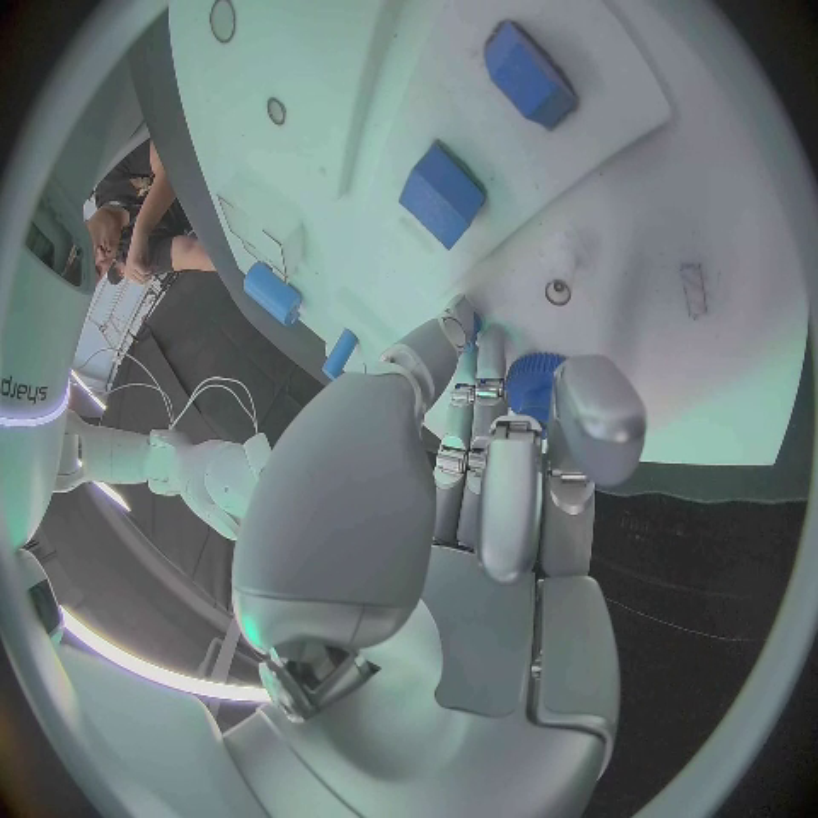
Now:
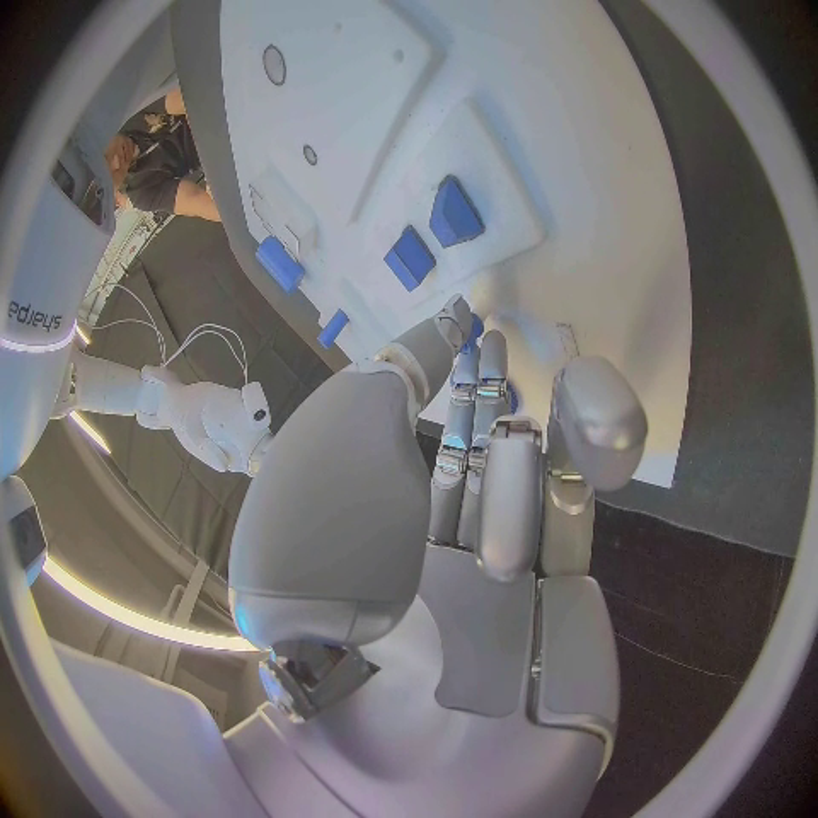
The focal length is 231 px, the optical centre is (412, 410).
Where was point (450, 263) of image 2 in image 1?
[514, 186]
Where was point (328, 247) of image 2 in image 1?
[320, 249]
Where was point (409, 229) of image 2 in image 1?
[437, 146]
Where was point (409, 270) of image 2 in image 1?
[449, 202]
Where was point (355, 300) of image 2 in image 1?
[363, 313]
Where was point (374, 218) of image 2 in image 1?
[375, 166]
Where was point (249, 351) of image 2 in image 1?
[261, 402]
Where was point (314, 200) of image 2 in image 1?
[292, 184]
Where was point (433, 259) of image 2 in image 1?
[482, 190]
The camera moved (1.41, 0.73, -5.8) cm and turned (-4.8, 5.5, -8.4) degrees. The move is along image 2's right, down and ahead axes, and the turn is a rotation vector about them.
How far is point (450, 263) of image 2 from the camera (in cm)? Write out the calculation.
Match in image 1: (514, 186)
Lens distortion: too large to triangulate
Depth by eye ≈ 11.1 cm
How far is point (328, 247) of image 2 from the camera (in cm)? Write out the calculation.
Match in image 1: (320, 249)
Lens distortion: too large to triangulate
Depth by eye ≈ 18.6 cm
